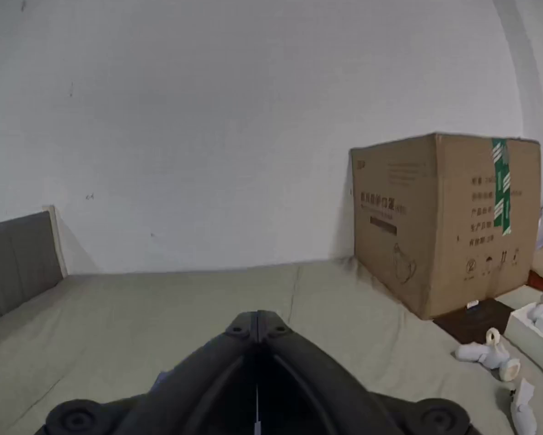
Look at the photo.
pixel (105, 183) observed depth ... 42 inches
pixel (318, 177) distance to camera ... 45 inches
distance camera to pixel (322, 107) ... 42 inches
pixel (231, 18) camera distance ... 38 inches
